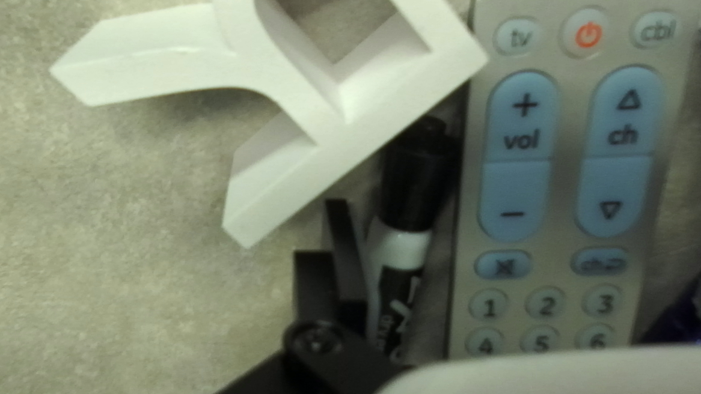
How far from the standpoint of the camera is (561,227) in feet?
0.54

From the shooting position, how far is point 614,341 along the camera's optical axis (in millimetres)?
181

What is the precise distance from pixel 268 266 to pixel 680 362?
0.12 metres

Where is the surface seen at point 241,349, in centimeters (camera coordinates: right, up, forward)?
(-3.5, -4.9, 20.4)

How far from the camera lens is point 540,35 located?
144 millimetres

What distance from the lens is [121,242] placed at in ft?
0.59

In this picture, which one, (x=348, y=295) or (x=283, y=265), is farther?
(x=283, y=265)

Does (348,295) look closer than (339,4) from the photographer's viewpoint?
Yes

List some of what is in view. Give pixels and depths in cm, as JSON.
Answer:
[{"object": "black-and-white marker", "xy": [402, 239], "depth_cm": 16.9}, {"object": "silver remote", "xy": [576, 155], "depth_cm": 15.7}]

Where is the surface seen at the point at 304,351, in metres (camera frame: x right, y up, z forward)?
(-0.008, -0.025, 0.103)

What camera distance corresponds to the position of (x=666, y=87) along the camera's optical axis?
6.00 inches

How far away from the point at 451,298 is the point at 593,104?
58mm

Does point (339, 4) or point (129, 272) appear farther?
point (129, 272)

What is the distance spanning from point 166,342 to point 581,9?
149 millimetres

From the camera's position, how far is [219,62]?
119mm

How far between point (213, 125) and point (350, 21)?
0.04 metres

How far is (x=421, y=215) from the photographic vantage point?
166 millimetres

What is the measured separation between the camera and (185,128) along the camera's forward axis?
0.17 m
